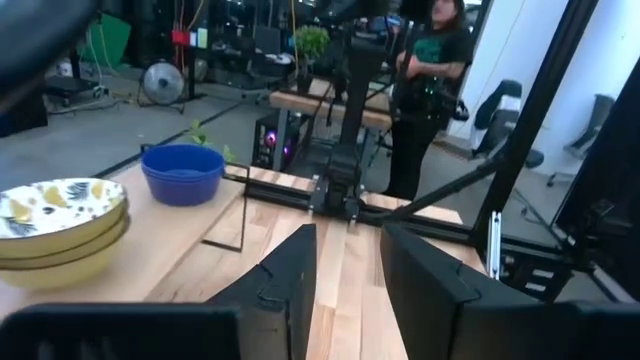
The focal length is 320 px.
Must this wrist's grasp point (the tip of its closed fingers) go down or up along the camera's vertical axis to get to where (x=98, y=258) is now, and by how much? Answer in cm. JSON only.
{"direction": "down", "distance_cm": 5.2}

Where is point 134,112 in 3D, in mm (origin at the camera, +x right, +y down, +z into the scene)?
(-2059, -773, 3523)

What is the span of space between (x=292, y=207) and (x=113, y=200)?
53.1 centimetres

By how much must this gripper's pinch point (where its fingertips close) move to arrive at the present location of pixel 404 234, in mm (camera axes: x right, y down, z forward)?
(14, -4, -15)

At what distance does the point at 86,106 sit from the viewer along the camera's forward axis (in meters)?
3.318

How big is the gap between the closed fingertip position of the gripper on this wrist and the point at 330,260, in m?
0.576

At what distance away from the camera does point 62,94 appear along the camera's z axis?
3.101 meters

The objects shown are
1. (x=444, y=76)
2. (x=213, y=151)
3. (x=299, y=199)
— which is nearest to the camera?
(x=213, y=151)

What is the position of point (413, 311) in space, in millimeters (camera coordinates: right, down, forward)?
(23, 32, 80)

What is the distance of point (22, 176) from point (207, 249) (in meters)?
2.158

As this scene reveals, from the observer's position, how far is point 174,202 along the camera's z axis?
0.474 metres

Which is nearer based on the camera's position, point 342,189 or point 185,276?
point 185,276

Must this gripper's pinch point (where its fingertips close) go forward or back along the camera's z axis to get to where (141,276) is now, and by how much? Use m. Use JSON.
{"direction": "forward", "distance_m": 0.236}

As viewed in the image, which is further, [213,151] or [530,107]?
[530,107]

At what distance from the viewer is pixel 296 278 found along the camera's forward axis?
0.067 metres

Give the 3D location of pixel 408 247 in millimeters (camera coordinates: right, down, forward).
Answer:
(23, 17, 85)

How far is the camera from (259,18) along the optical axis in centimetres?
409.0

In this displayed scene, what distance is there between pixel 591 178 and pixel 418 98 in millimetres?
1759

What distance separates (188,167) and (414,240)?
1.691 ft

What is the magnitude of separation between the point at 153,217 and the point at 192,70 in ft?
13.872

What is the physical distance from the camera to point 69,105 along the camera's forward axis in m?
3.155

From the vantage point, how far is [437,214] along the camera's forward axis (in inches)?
36.53

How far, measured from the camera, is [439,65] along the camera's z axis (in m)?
2.539

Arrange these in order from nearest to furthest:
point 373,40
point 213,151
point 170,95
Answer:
point 213,151
point 373,40
point 170,95

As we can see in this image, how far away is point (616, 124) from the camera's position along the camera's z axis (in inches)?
98.78

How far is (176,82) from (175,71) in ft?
0.410
